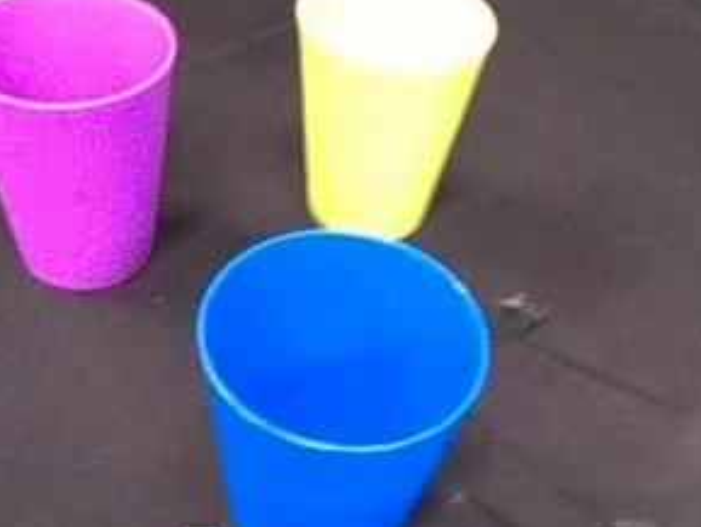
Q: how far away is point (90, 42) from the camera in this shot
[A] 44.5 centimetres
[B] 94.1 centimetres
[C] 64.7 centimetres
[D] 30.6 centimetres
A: D
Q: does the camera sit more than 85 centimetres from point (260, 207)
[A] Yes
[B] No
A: B
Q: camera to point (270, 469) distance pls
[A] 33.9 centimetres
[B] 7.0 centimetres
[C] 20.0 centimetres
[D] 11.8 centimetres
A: C
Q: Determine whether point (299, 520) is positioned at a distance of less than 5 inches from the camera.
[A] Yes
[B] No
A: B
